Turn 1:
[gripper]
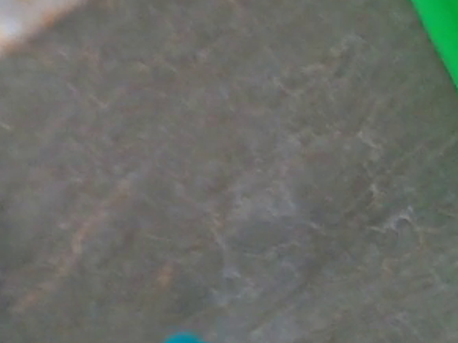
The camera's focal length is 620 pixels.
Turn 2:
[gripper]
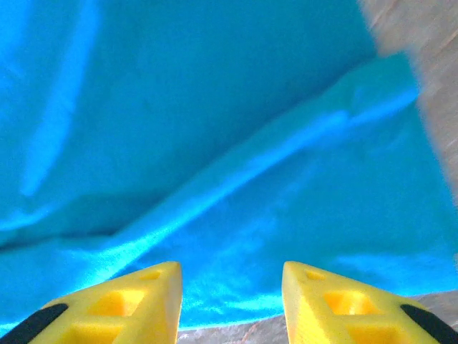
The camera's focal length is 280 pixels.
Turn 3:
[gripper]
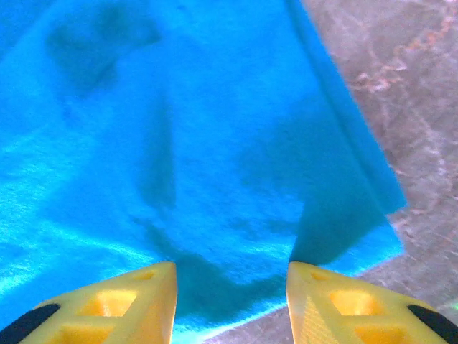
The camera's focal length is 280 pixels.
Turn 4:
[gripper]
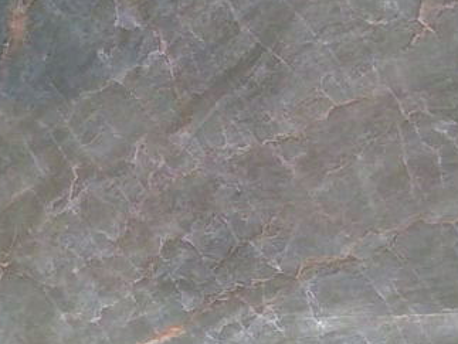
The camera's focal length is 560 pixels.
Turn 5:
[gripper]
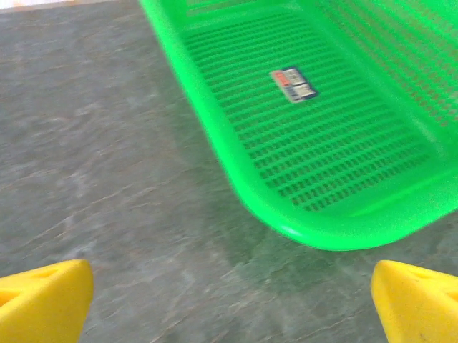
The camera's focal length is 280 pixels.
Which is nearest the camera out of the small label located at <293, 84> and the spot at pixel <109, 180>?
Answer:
the spot at pixel <109, 180>
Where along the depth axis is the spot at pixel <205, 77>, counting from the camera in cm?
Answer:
about 32.1 cm
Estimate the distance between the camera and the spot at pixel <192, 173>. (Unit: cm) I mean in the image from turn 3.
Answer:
about 8.9 cm
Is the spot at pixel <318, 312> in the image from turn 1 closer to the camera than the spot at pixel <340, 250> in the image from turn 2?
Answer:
no
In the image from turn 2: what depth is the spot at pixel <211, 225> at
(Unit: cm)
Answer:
about 15.7 cm
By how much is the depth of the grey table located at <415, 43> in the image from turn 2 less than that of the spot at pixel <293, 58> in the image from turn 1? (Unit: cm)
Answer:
42.1 cm
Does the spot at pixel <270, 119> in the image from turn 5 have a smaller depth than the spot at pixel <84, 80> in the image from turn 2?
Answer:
no
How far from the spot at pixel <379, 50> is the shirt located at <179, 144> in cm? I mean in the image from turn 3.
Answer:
about 6.3 cm
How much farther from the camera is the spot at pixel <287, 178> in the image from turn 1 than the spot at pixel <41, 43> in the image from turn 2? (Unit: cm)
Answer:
36.5 cm
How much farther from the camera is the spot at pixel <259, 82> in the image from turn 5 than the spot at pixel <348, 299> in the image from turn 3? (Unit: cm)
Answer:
24.8 cm
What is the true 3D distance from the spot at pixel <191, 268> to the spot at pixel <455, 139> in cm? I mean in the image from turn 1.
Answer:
about 23.5 cm
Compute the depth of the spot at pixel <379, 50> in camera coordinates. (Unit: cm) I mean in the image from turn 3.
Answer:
about 7.6 cm
